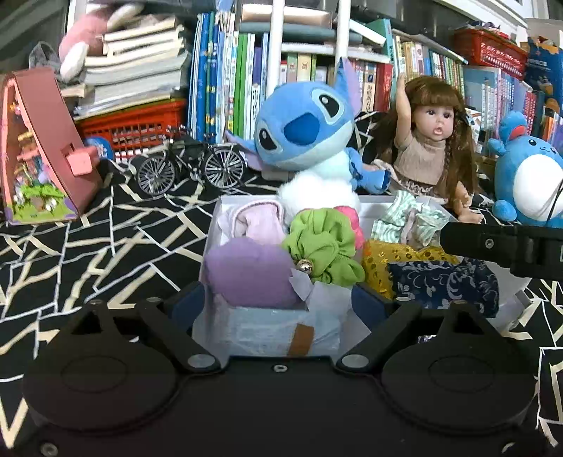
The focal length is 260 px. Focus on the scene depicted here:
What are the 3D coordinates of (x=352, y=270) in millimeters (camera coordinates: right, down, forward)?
(64, 43, 223)

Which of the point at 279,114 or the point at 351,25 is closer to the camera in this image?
the point at 279,114

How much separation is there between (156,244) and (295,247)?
16.0 centimetres

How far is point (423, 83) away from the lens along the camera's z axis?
327mm

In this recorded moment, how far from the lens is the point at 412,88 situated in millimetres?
340

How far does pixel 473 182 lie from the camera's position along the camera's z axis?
35.1 cm

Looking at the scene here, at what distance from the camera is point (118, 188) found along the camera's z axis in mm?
392

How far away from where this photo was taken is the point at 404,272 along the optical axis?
7.27 inches

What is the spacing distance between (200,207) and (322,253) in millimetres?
208

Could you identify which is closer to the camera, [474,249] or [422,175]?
[474,249]

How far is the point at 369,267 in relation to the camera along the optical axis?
8.69 inches

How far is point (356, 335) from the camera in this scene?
182 millimetres

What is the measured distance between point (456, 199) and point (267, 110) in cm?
33.8

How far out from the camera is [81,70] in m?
0.29

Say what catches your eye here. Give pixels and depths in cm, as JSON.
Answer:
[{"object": "purple cloth", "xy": [250, 271], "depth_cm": 19.6}, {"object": "white box", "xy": [210, 242], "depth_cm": 23.3}]

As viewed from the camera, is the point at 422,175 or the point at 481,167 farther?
the point at 481,167

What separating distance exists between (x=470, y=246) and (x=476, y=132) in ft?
1.71

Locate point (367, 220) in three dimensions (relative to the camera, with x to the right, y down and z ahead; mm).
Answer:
(113, -3, 325)
